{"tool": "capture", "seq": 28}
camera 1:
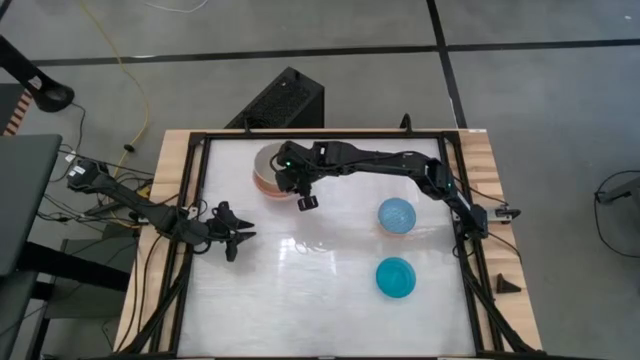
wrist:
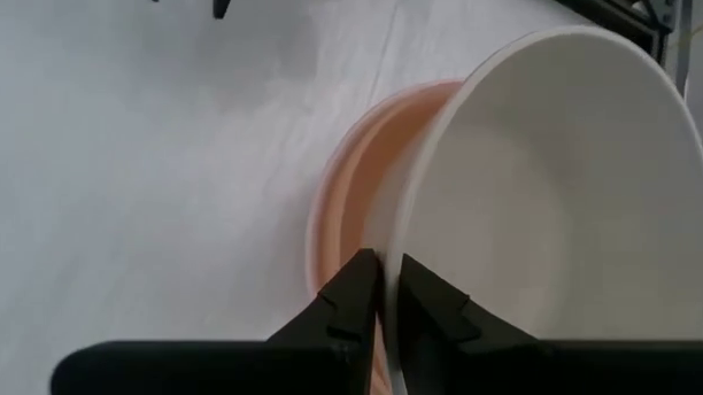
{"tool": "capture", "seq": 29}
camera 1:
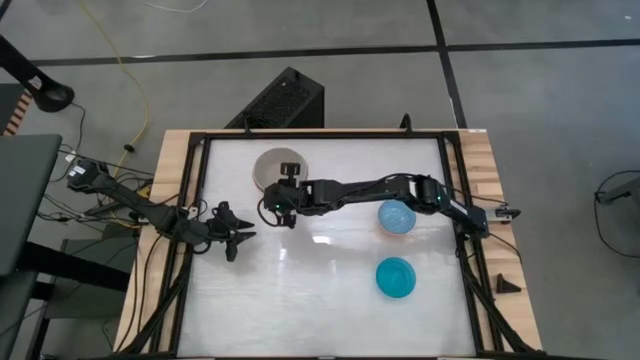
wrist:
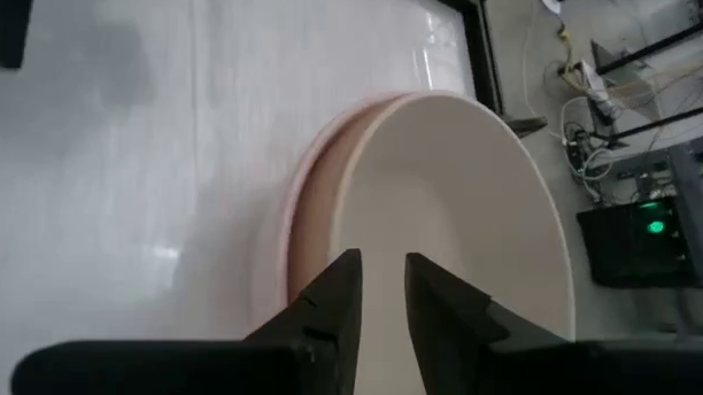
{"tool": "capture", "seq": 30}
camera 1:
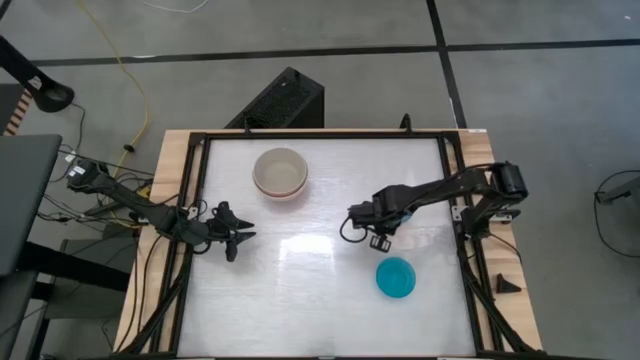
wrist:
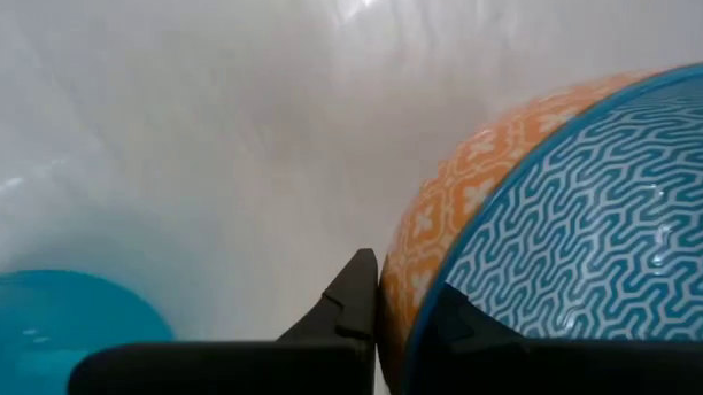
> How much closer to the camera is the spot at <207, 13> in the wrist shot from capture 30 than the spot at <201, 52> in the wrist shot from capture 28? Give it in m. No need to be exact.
0.14 m
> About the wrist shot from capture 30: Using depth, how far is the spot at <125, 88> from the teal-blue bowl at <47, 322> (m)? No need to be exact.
approximately 0.09 m
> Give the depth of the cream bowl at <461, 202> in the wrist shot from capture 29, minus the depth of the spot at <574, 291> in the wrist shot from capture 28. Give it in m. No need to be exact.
0.05 m
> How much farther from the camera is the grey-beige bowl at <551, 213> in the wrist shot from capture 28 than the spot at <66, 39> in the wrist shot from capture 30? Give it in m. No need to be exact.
0.06 m
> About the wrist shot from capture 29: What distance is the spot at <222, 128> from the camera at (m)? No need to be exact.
approximately 0.22 m
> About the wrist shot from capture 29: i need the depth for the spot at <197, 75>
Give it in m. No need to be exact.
approximately 0.22 m
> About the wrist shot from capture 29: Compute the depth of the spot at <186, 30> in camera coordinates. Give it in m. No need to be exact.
approximately 0.22 m
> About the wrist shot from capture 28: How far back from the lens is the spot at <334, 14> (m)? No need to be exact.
approximately 0.28 m
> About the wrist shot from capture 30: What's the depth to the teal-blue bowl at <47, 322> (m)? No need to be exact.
approximately 0.12 m
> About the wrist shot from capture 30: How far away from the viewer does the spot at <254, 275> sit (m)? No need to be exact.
approximately 0.13 m
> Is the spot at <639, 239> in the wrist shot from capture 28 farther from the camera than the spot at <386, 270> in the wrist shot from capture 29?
no
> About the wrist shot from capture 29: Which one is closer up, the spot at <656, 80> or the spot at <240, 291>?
the spot at <240, 291>
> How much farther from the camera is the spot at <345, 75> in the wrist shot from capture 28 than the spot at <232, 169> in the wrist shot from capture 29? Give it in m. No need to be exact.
0.06 m
